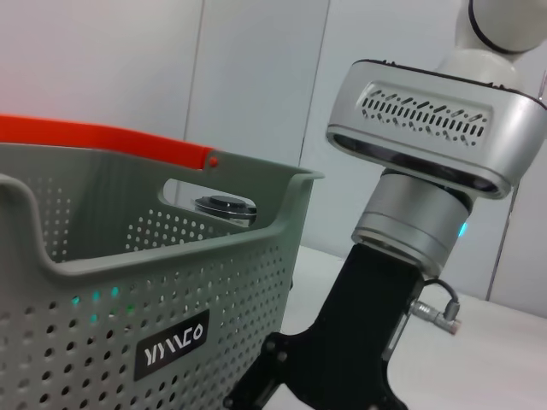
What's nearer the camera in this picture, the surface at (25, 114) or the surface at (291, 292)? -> the surface at (25, 114)
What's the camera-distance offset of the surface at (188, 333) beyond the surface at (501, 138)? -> 0.057 meters
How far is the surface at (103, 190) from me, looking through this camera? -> 0.515 meters
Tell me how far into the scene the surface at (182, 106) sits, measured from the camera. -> 0.669 meters
